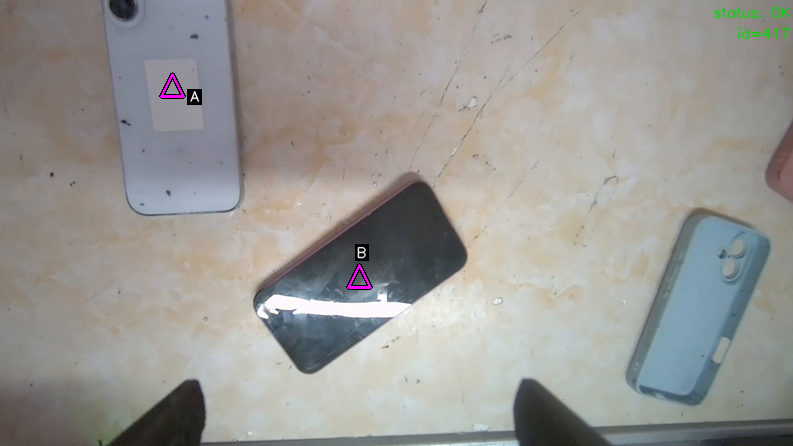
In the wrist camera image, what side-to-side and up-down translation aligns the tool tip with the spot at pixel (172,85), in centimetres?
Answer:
11.1 cm left, then 6.9 cm up
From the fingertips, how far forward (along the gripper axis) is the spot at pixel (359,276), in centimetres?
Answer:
12.3 cm
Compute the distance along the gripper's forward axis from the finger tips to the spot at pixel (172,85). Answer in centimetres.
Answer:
14.9 cm
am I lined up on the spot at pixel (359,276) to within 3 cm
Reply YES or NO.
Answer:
NO
